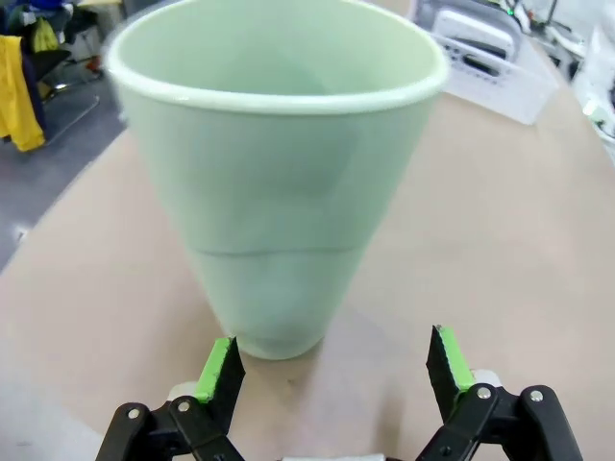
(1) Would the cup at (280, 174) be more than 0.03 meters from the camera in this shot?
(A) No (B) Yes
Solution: (B) Yes
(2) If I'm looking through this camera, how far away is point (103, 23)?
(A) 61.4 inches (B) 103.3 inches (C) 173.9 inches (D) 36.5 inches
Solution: (A) 61.4 inches
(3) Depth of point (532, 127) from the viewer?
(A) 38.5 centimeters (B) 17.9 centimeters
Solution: (A) 38.5 centimeters
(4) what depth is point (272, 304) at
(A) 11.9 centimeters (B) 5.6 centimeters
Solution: (A) 11.9 centimeters
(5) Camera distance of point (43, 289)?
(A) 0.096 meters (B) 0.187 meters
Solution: (B) 0.187 meters
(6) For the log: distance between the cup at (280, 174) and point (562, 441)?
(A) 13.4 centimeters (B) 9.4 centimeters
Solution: (B) 9.4 centimeters
